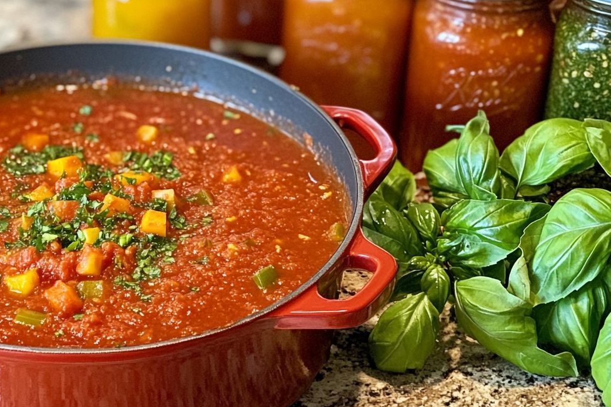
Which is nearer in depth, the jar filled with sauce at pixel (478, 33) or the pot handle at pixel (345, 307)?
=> Looks like the pot handle.
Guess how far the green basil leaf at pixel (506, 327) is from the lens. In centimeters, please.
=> 69.1 centimeters from the camera.
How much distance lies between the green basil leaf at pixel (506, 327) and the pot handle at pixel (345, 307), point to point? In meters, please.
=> Around 0.099 meters.
